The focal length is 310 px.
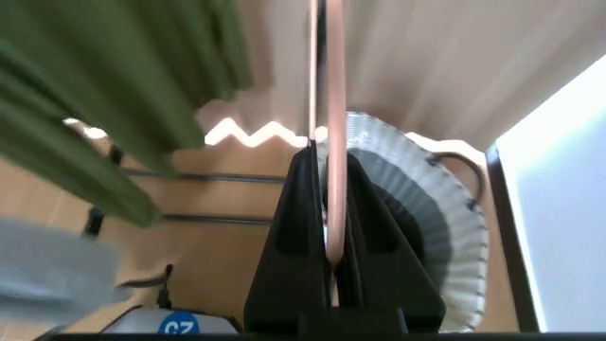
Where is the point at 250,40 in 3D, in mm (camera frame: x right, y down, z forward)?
(-128, -327, 780)

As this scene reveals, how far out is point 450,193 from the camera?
2.485 ft

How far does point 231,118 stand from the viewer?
3.782 feet

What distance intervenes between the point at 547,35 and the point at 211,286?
1162mm

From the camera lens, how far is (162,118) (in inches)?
24.60

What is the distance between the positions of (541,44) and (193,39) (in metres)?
0.847

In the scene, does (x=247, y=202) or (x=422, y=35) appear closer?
(x=422, y=35)

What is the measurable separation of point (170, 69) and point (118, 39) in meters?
0.135

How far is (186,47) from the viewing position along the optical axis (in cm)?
59.7

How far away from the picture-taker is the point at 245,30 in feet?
2.446

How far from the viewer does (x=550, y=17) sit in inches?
28.31

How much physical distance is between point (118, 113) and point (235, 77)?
0.300m

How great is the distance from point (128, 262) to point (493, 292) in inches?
47.03

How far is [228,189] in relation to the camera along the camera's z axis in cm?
110.0

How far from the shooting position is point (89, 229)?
1016mm

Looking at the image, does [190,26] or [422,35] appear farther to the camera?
[422,35]

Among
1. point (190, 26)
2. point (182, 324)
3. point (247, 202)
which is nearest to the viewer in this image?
point (190, 26)

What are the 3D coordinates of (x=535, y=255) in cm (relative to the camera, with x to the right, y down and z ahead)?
(72.3, 26.4, 94.5)

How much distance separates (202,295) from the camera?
0.973 meters

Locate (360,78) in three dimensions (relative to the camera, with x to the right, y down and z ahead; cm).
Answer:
(18.2, -28.3, 95.7)

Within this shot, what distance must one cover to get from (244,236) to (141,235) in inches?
13.58

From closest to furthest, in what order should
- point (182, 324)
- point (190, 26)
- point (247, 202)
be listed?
point (190, 26) < point (182, 324) < point (247, 202)
